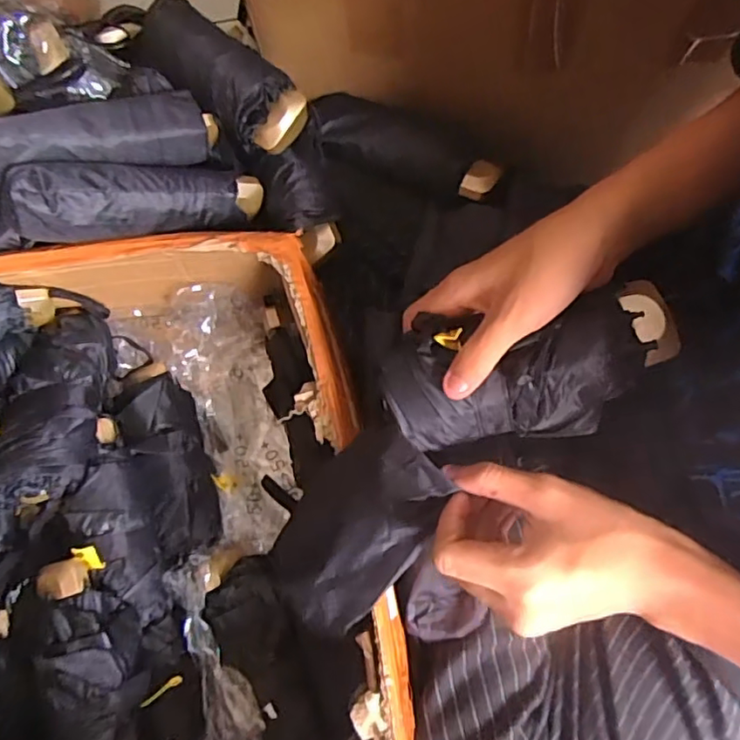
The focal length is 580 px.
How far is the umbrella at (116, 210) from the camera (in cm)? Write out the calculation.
Edge pixels: (1, 206), (264, 196)
Physical size ≈ 19.5 cm
Apparent size = √((264 - 1)² + (206 - 196)²) = 263 px
Distance from the camera = focal length × physical size / apparent size = 580 × 19.5 / 263 = 43.0 cm
